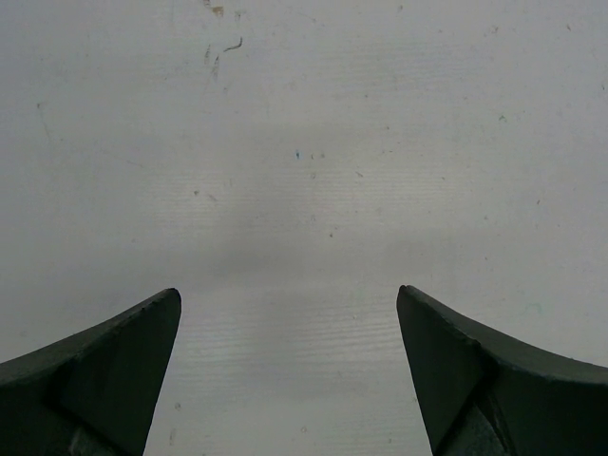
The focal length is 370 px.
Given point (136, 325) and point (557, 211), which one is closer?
point (136, 325)

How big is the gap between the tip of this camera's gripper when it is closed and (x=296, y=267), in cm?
12.1

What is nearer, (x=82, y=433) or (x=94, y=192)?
(x=82, y=433)

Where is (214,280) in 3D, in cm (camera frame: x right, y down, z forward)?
(-6.9, 3.6, 26.6)

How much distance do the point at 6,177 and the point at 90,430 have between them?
0.250 metres

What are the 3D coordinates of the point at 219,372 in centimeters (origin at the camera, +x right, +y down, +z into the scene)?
(-6.5, 10.2, 26.6)

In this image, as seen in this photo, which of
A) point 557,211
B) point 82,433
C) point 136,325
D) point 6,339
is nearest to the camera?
point 82,433

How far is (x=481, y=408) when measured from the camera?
0.080 m

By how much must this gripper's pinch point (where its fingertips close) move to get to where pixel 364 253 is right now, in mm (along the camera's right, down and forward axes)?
(48, -8, 125)

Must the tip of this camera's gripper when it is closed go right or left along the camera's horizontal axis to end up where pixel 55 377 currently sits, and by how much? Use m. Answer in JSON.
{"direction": "left", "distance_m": 0.042}

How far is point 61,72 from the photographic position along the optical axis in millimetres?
258

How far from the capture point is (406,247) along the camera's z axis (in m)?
0.275

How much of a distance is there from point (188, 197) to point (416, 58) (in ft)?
0.647

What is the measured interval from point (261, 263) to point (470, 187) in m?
0.166

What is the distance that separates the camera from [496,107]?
0.280 metres

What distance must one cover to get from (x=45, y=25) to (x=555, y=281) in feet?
1.374

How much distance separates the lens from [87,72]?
0.850 feet

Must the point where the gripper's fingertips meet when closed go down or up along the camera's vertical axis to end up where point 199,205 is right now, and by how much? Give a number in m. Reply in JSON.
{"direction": "up", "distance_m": 0.043}

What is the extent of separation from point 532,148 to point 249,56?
8.84 inches

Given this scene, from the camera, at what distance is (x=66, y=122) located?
0.847 feet

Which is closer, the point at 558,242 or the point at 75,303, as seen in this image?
the point at 75,303

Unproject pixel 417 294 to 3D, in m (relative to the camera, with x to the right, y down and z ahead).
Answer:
(0.037, 0.022, 0.129)

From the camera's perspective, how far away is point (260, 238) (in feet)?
0.879

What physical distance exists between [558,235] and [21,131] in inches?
15.81

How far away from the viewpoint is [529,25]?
0.282 meters

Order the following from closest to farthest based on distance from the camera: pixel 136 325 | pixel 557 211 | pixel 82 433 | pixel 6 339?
pixel 82 433 → pixel 136 325 → pixel 6 339 → pixel 557 211

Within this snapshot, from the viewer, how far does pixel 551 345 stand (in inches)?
11.16
